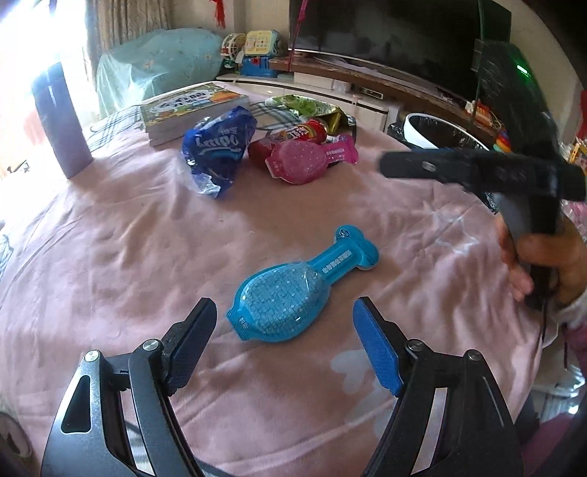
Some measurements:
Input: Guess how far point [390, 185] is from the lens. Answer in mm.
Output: 206 mm or so.
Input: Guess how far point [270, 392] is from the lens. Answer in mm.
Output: 101 mm or so.
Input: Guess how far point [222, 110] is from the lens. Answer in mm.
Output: 277 mm or so.
